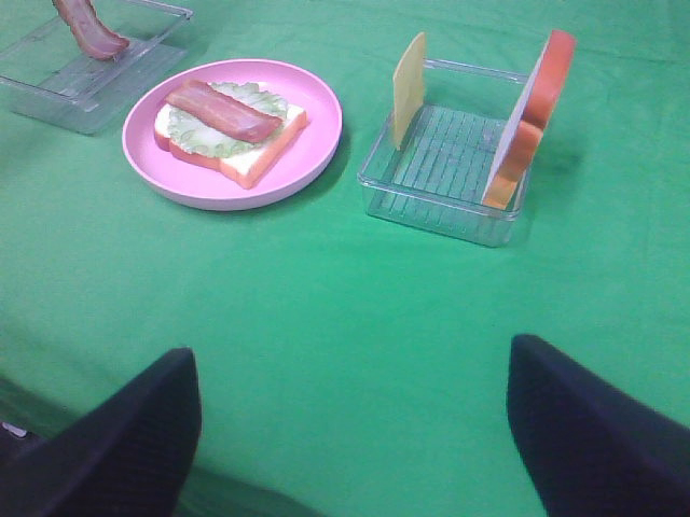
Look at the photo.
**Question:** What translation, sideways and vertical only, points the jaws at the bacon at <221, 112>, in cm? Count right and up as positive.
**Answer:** -10.9, 0.1

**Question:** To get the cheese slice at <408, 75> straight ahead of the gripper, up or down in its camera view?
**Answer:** up

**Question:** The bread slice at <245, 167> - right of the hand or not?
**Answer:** Nope

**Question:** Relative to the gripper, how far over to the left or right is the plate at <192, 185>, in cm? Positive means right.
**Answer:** -13.3

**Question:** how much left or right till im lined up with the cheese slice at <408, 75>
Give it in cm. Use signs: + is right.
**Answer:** 6.8

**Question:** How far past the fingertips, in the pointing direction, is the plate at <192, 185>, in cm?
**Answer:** 38.5

